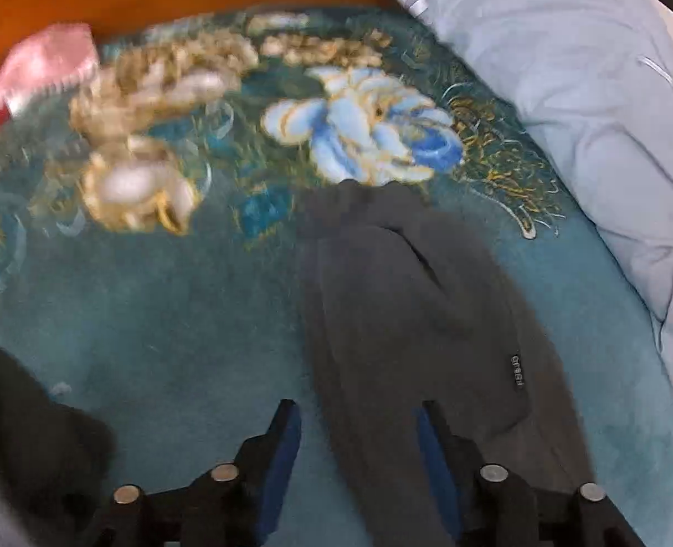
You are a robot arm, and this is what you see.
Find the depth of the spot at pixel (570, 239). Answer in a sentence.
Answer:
The camera sees the spot at pixel (570, 239) at a depth of 29.3 cm.
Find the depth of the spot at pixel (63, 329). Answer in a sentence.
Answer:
The camera sees the spot at pixel (63, 329) at a depth of 16.2 cm.
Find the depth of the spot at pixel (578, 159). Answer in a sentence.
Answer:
The camera sees the spot at pixel (578, 159) at a depth of 29.3 cm.
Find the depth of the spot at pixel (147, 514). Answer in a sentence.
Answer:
The camera sees the spot at pixel (147, 514) at a depth of 5.7 cm.
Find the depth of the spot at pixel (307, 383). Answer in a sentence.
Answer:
The camera sees the spot at pixel (307, 383) at a depth of 18.2 cm.
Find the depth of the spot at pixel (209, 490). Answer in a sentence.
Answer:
The camera sees the spot at pixel (209, 490) at a depth of 6.5 cm.
